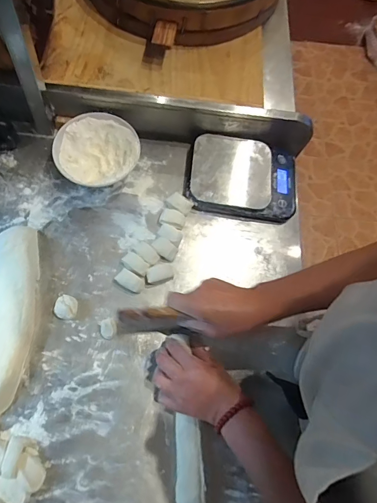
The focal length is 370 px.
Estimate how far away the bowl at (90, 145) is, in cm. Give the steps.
Endpoints: (51, 150), (140, 150)
Real size ≈ 16.8 cm
Apparent size = 140 − 51 = 89 px
Distance = focal length × real size / apparent size = 370 × 16.8 / 89 = 69.8 cm
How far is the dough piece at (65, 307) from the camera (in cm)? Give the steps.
Endpoints: (65, 294), (65, 320)
Real size ≈ 4.3 cm
Apparent size = 320 − 294 = 26 px
Distance = focal length × real size / apparent size = 370 × 4.3 / 26 = 61.2 cm
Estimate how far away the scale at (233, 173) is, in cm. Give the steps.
Endpoints: (185, 169), (296, 187)
Real size ≈ 21.3 cm
Apparent size = √((296 − 185)² + (187 − 169)²) = 112 px
Distance = focal length × real size / apparent size = 370 × 21.3 / 112 = 70.4 cm
